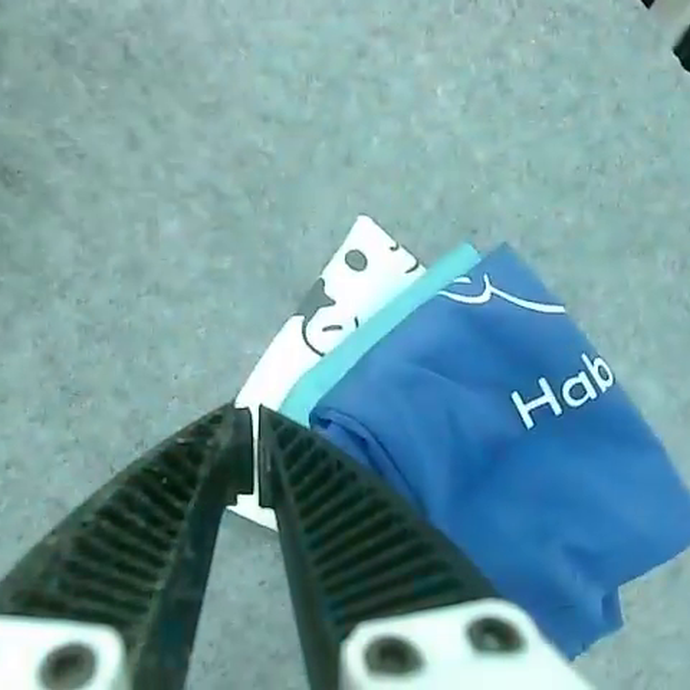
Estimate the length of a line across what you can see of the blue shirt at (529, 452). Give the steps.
Actual size ~ 14.6 cm
Edge pixels: (399, 327), (650, 568)
Size in the image = sqrt((650 - 399)**2 + (568 - 327)**2) = 348 px
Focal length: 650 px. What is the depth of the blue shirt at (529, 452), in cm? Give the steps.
Distance = focal length * actual size / size in the image = 650 * 14.6 / 348 = 27.3 cm
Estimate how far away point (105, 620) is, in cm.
8.1
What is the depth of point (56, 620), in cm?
8.0
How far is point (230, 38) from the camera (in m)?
0.292
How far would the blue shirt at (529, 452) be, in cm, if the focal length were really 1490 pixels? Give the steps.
Distance = focal length * actual size / size in the image = 1490 * 14.6 / 348 = 62.5 cm
